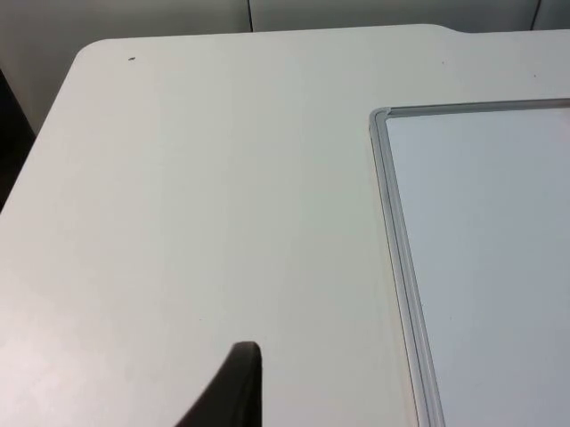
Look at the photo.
foreground pick, point column 66, row 229 vs point column 354, row 42 ... Point column 66, row 229
farther of point column 81, row 156 and point column 0, row 309 ... Point column 81, row 156
point column 527, row 130 z distance from camera ... 57.9 cm
distance camera to point column 525, row 191 ... 52.1 cm
dist point column 81, row 156 to point column 430, row 128 ... 37.9 cm
camera depth of point column 430, row 128 ... 59.1 cm
est. distance point column 354, row 42 to point column 0, row 309 ... 52.2 cm
